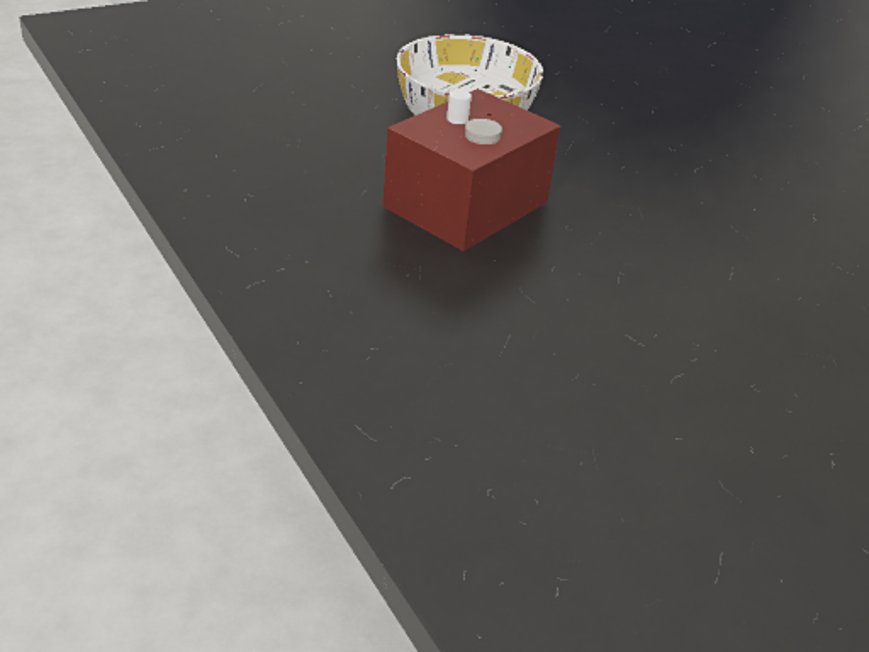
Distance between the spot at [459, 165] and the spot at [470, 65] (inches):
12.8
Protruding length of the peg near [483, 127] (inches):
0.3
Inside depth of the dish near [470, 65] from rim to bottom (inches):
1.4
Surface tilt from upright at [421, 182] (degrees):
0
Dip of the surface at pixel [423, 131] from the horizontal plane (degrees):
0
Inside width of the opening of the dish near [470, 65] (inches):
5.5
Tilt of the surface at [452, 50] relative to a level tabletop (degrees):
77
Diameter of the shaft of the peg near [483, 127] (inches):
1.1
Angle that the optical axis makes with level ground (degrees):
38
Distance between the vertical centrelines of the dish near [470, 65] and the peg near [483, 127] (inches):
8.1
